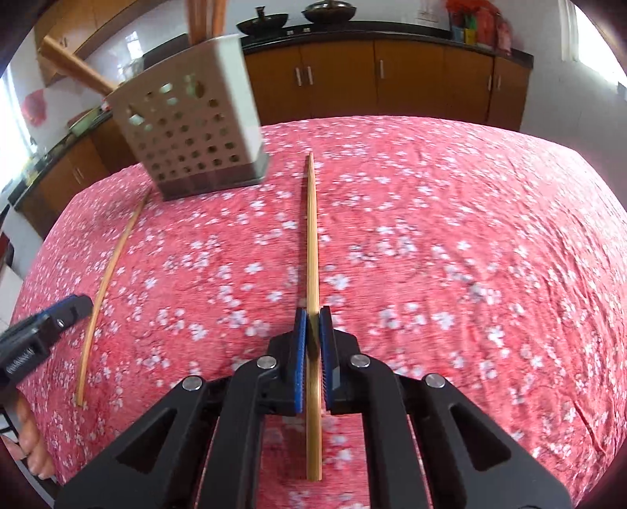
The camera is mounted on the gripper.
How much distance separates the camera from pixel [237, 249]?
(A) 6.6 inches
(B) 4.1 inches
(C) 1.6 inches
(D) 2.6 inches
A

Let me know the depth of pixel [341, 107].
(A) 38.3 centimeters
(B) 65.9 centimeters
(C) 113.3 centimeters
C

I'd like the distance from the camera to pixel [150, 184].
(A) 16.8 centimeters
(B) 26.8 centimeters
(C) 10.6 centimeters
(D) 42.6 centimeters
B

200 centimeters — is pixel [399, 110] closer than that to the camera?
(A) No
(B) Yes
B

